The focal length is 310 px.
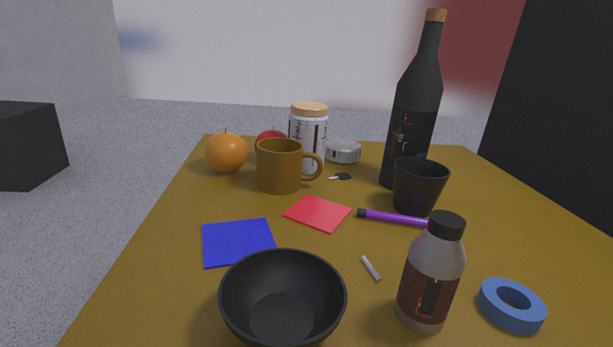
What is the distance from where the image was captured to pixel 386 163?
1.873ft

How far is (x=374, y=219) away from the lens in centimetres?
47.2

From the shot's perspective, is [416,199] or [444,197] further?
[444,197]

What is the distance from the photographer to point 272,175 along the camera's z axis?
510 millimetres

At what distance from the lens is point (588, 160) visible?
1.903 feet

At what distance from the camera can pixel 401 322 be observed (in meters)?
0.305

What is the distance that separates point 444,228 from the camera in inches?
10.21

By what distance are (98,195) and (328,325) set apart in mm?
2270

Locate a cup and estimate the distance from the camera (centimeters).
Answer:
(416, 188), 46.2 centimeters

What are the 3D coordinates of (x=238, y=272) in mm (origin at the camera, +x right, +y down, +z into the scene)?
(-68, 98, 308)

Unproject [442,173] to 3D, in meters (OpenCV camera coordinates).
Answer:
(0.216, 0.001, 0.498)

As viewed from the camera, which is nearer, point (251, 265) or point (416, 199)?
point (251, 265)

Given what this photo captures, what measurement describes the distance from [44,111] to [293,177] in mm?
2446

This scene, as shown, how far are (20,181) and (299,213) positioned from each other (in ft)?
7.793

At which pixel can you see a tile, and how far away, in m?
(234, 241), 0.399 m

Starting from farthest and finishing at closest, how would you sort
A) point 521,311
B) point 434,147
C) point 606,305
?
point 434,147, point 606,305, point 521,311

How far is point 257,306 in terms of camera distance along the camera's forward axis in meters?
0.306

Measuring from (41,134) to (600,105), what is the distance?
9.229 feet

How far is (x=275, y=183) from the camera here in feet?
1.691
